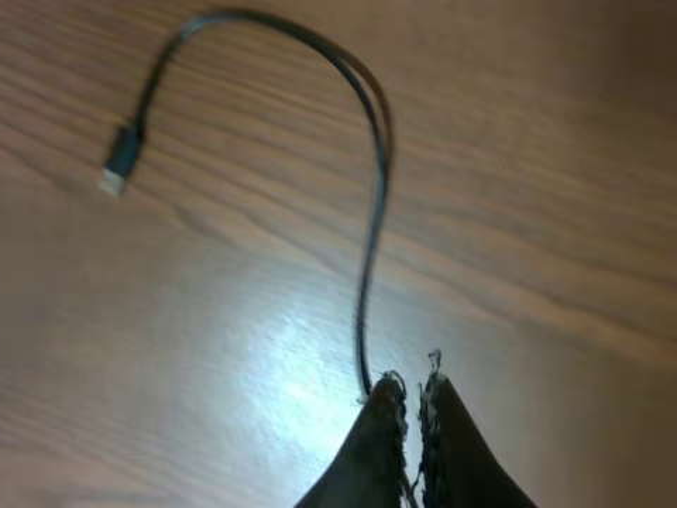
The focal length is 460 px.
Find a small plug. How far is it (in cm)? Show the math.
Position in the image: (129, 138)
Opposite edges: (109, 192), (134, 127)
Apparent size = √((134 - 109)² + (192 - 127)²) = 70 px
Physical size ≈ 4.2 cm
Distance = focal length × physical size / apparent size = 460 × 4.2 / 70 = 27.6 cm
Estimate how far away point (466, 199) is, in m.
0.25
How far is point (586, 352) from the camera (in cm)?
25.5
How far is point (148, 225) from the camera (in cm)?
27.3
